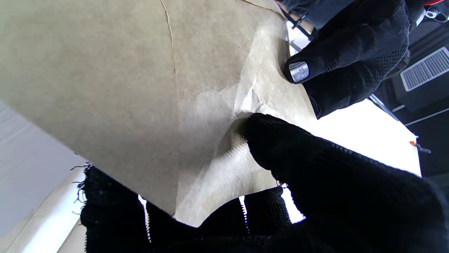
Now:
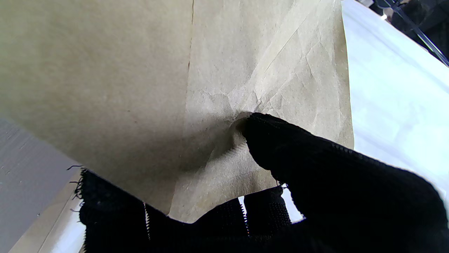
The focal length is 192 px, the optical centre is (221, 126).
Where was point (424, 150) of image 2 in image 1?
hidden
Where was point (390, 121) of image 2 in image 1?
hidden
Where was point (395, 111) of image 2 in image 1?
hidden
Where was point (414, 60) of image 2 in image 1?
[363, 110]
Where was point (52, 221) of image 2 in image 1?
out of view
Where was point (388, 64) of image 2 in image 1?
[342, 113]
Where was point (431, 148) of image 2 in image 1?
hidden
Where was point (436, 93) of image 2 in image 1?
[385, 139]
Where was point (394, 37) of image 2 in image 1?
hidden
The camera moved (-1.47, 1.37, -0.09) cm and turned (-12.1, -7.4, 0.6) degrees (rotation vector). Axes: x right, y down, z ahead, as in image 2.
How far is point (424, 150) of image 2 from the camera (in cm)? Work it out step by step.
Match in image 1: hidden, so can't triangulate
Depth ≈ 68.6 cm
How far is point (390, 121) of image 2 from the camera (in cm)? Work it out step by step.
Match in image 1: hidden, so can't triangulate
Depth ≈ 69.1 cm
